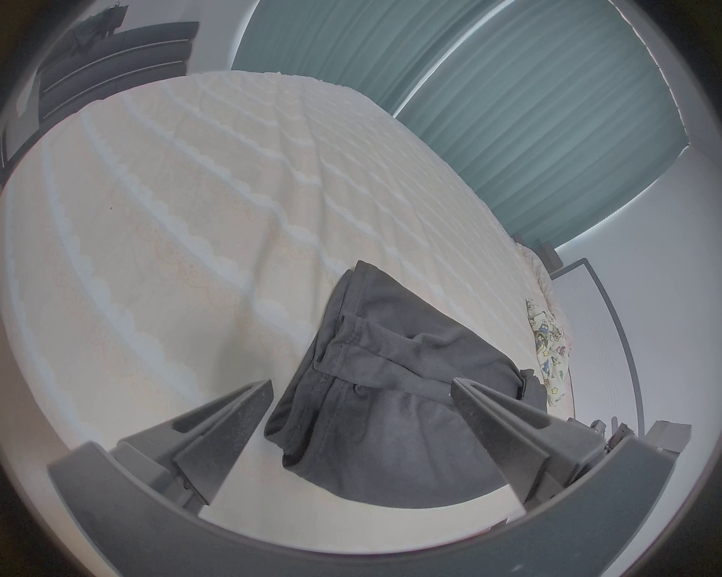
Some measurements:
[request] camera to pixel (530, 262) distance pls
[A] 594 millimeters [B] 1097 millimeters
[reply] [B] 1097 millimeters
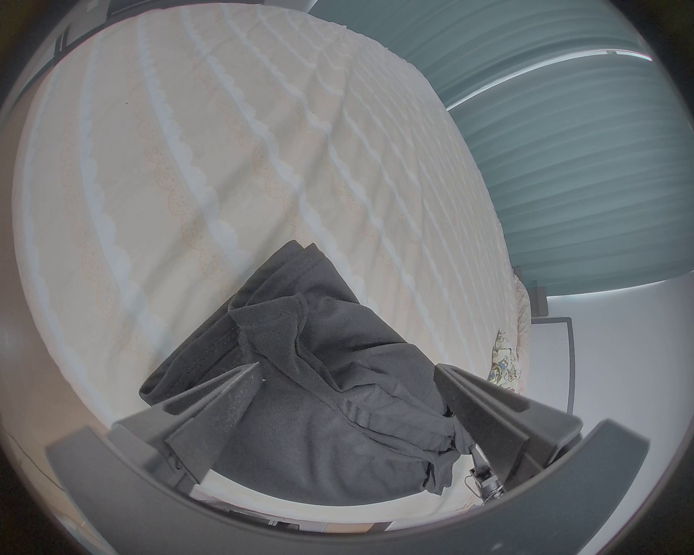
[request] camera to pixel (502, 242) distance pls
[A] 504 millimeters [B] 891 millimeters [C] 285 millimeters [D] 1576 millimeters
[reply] [B] 891 millimeters
